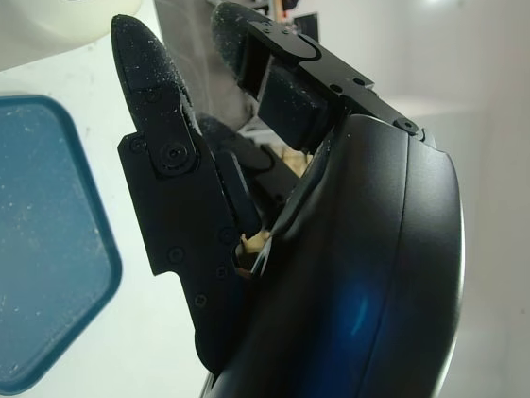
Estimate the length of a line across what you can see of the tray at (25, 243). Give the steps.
Physical size ≈ 26.5 cm
Opposite edges: (44, 96), (44, 373)
Size in pixels = 373 - 96 = 277 px
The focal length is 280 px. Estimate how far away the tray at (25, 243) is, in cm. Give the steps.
Distance from the camera = focal length * physical size / size in pixels = 280 * 26.5 / 277 = 26.8 cm
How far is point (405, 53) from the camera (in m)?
3.59
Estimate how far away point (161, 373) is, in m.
0.45
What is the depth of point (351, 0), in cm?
339.6
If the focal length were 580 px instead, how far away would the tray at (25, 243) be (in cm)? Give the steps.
Distance from the camera = focal length * physical size / size in pixels = 580 * 26.5 / 277 = 55.5 cm
